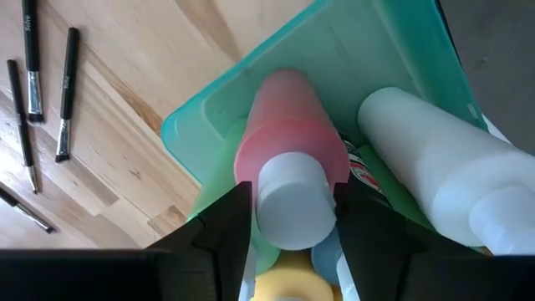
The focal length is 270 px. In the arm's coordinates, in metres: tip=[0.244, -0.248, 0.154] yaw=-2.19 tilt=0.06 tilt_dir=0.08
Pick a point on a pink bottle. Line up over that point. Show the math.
Pink bottle: pixel (288, 143)
Going straight down, the gripper lands at: (294, 200)
Error right in the image: about -0.003 m
Error up in the image: about 0.023 m
Image right, in the arm's axes = (cos(yaw), sin(yaw)) = (cos(-2.19), sin(-2.19)) = (-0.580, -0.814)
Image up, in the arm's axes = (-sin(yaw), cos(yaw)) = (0.814, -0.580)
Move = error right * image right + error up * image up = -0.003 * (-0.580, -0.814) + 0.023 * (0.814, -0.580) = (0.020, -0.011) m
Goal = tip + move = (0.244, -0.248) + (0.020, -0.011) = (0.264, -0.259) m
Length of the move = sqrt(0.020^2 + (-0.011)^2) = 0.023 m
Lined up before the move (within 0.02 m)? 0.023 >= 0.02, so no
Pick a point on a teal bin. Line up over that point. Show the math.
Teal bin: pixel (368, 58)
Going straight down, the gripper lands at: (294, 200)
Error right in the image: about 0.066 m
Error up in the image: about 0.059 m
Image right, in the arm's axes = (cos(yaw), sin(yaw)) = (cos(-2.19), sin(-2.19)) = (-0.580, -0.814)
Image up, in the arm's axes = (-sin(yaw), cos(yaw)) = (0.814, -0.580)
Move = error right * image right + error up * image up = 0.066 * (-0.580, -0.814) + 0.059 * (0.814, -0.580) = (0.010, -0.088) m
Goal = tip + move = (0.244, -0.248) + (0.010, -0.088) = (0.254, -0.336) m
Length of the move = sqrt(0.010^2 + (-0.088)^2) = 0.089 m
Lined up before the move (within 0.02 m)? 0.089 >= 0.02, so no
